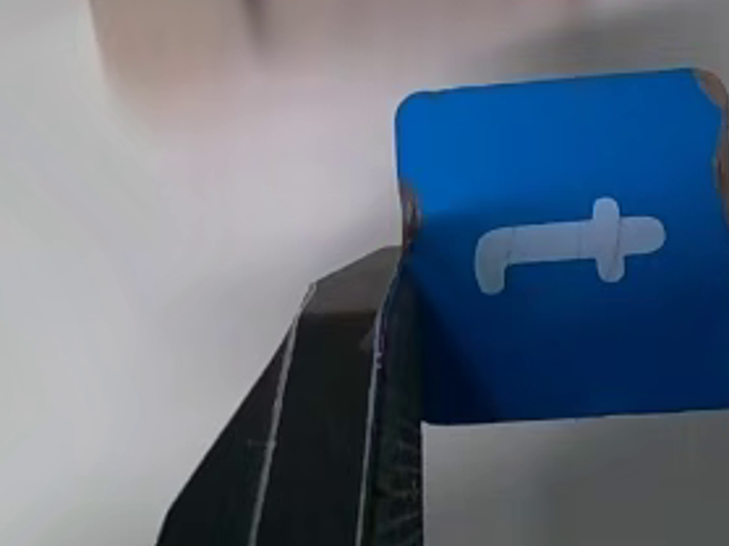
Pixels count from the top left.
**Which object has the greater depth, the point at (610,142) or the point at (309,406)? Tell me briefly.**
The point at (610,142) lies farther out.

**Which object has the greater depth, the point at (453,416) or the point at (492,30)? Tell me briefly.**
The point at (492,30) lies farther out.

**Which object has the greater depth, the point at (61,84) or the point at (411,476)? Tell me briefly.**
The point at (61,84) lies farther out.

